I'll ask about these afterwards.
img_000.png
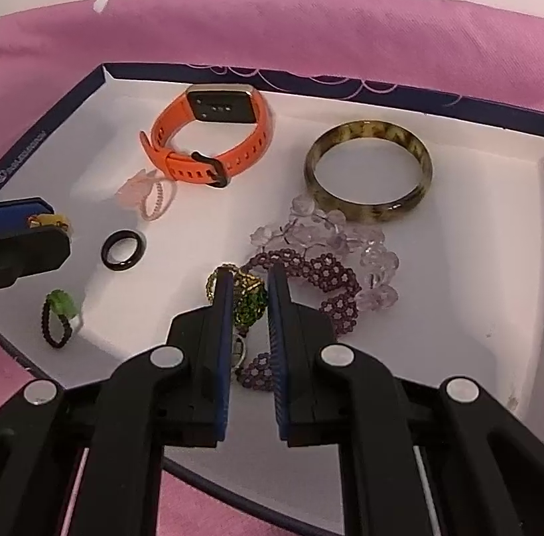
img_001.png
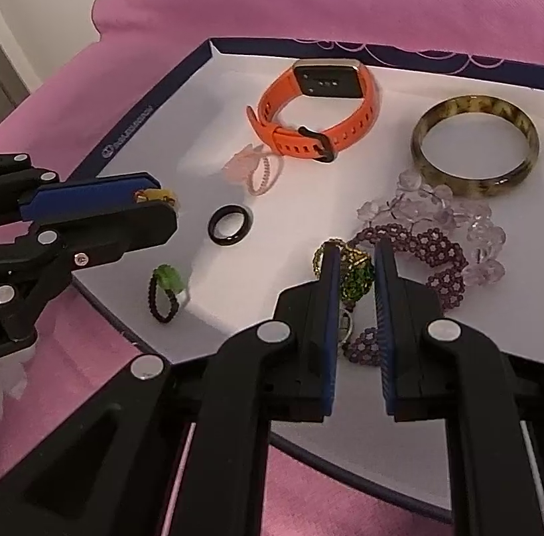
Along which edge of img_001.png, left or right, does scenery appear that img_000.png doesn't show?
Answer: left
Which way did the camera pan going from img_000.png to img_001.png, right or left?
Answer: left
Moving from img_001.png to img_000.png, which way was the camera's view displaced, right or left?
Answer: right
